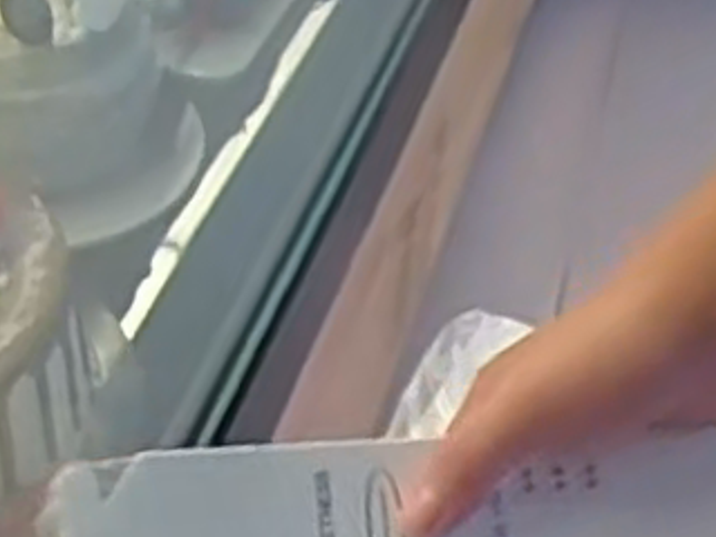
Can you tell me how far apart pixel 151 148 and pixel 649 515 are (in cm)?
42.1

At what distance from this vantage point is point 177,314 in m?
1.314

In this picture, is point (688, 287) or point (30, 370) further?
point (30, 370)

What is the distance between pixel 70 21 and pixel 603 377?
0.378m

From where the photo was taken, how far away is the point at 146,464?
1.511 ft

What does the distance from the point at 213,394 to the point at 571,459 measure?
90.8cm

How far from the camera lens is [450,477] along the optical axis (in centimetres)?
45.9

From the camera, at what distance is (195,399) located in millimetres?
1357

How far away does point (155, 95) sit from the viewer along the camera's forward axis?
0.840m

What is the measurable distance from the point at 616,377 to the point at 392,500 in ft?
0.261

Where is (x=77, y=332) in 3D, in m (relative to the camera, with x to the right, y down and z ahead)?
(-0.119, 0.027, 0.621)

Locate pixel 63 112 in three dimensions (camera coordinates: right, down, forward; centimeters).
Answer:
(-15.0, -7.9, 74.5)

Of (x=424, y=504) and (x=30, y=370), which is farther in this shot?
(x=30, y=370)

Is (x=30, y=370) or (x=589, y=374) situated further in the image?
(x=30, y=370)

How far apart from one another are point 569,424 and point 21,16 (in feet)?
1.251

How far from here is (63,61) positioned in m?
0.728

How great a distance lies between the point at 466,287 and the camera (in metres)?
1.973

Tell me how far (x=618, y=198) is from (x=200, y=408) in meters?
0.860

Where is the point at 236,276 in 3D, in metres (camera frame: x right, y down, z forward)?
(-0.110, 0.007, 1.326)

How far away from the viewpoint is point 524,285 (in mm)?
2013

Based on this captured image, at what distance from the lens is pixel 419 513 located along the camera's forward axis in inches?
18.12
